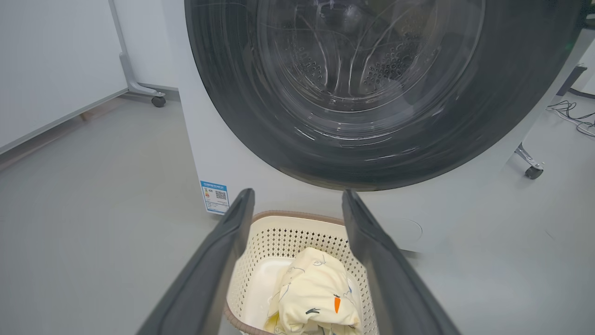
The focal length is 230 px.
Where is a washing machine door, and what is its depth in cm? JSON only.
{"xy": [223, 93], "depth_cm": 34.6}
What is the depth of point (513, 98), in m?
0.269
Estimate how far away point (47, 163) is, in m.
0.729
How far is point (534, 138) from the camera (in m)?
1.139
